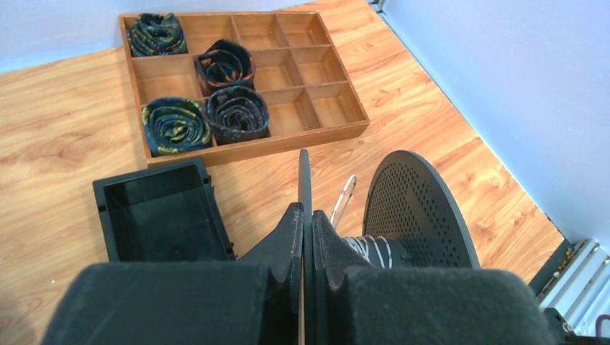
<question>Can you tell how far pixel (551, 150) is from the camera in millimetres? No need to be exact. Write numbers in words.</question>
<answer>six hundred twenty-four millimetres</answer>
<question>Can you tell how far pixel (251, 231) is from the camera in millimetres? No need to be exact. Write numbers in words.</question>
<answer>four hundred forty-four millimetres</answer>
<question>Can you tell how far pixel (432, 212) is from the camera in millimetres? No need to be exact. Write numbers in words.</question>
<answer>one hundred sixty-three millimetres</answer>
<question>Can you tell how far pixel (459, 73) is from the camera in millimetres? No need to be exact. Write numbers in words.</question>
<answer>seven hundred sixteen millimetres</answer>
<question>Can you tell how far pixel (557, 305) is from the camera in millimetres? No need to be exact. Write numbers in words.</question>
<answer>five hundred forty-two millimetres</answer>
